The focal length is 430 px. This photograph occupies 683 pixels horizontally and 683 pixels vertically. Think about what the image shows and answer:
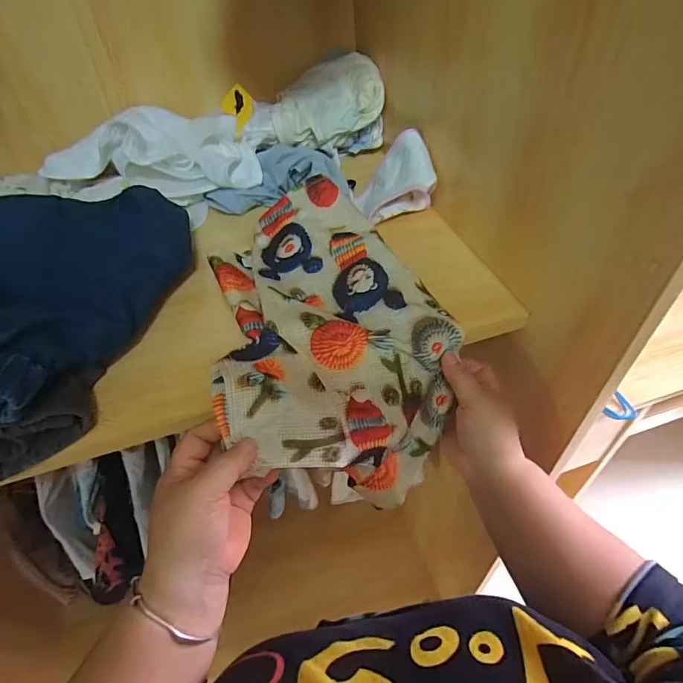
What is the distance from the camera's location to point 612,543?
0.34 meters

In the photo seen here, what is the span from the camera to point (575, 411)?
396 mm

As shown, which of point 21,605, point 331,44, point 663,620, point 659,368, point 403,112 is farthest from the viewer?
point 21,605

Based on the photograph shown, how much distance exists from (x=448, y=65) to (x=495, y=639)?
49.7cm

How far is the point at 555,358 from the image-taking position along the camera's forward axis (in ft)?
1.32

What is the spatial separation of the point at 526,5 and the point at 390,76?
0.977 ft

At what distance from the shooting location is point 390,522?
130.8 cm

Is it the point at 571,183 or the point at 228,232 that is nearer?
the point at 571,183

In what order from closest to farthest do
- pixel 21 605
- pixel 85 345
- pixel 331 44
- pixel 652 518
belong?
pixel 85 345 < pixel 331 44 < pixel 21 605 < pixel 652 518

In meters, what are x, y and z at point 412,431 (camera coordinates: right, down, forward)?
(0.066, 0.084, 0.404)

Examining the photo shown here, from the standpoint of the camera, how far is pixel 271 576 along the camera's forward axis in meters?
1.23

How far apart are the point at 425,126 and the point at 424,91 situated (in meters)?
0.04

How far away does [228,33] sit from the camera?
2.063 ft

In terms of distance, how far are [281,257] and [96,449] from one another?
0.878 ft

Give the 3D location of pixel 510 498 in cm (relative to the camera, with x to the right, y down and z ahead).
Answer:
(13.7, 12.8, 35.1)

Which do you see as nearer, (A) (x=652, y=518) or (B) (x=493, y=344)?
(B) (x=493, y=344)

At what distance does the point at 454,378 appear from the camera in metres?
0.39

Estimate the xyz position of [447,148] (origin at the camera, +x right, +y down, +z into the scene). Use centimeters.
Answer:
(12.1, -22.0, 49.3)

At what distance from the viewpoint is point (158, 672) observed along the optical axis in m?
0.28

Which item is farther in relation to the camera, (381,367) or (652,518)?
(652,518)

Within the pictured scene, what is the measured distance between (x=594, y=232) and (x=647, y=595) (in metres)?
0.26

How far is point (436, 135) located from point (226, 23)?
36.4 cm

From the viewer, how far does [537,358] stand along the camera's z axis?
1.412 feet
